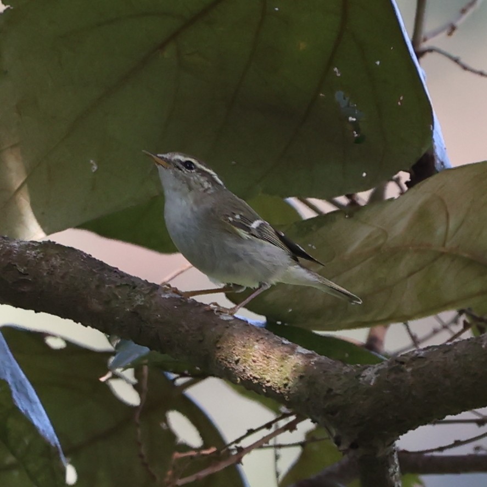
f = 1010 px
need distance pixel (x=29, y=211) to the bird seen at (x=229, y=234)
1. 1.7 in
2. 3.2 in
2.
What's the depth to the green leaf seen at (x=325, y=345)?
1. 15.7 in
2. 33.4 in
1.
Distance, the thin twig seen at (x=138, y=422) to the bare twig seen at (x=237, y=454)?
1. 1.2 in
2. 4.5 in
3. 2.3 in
3.
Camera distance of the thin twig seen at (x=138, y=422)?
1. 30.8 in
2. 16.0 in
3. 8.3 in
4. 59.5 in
2.
